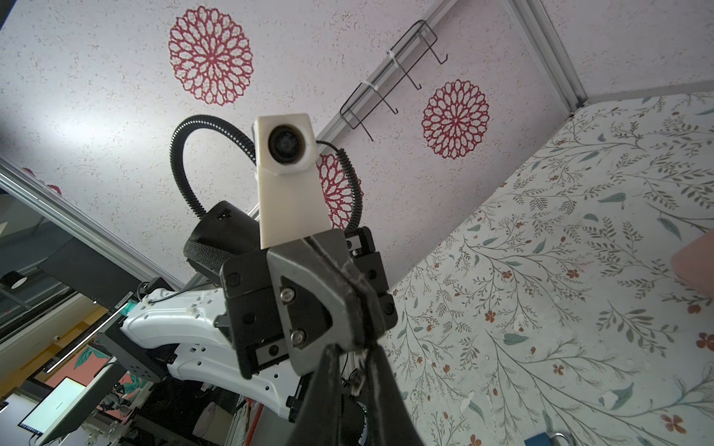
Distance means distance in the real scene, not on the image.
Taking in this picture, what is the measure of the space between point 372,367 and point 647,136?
23.36 inches

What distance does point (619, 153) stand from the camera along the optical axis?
42.0 centimetres

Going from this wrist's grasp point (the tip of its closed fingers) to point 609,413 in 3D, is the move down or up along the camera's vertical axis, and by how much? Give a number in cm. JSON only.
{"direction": "down", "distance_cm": 13.1}

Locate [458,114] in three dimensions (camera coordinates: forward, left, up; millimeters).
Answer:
(612, -254, 236)

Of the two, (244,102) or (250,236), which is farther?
(244,102)

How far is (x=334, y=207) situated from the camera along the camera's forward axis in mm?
647

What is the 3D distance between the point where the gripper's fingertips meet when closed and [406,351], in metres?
0.440

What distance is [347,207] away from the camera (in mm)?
651

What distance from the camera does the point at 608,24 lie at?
0.464m

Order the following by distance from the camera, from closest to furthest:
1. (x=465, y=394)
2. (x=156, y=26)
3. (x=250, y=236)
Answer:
(x=250, y=236), (x=465, y=394), (x=156, y=26)

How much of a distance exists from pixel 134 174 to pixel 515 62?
0.924m

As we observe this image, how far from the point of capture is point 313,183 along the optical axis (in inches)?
6.39

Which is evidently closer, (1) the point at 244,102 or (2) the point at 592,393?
(2) the point at 592,393

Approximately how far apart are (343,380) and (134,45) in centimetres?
77.4

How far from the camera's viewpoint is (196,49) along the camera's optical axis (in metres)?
0.517

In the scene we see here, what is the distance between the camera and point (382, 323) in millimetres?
86

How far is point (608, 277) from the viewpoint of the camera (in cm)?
31.8

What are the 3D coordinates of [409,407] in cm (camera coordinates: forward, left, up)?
(40.0, -8.8, -28.7)

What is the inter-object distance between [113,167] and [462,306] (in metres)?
0.795

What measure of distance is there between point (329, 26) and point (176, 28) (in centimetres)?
31.0

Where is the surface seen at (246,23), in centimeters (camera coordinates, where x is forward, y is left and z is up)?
(51.4, 22.3, 37.4)

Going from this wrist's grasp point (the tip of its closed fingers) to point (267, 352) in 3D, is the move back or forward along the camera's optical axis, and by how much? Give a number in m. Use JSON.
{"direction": "forward", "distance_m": 0.055}

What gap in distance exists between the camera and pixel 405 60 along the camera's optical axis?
1.784 feet

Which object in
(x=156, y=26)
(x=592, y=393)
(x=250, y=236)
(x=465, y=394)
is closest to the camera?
(x=250, y=236)

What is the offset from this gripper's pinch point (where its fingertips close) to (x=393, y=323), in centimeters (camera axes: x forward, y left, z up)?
(7.2, -2.7, -1.6)

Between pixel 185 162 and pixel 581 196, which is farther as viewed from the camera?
pixel 185 162
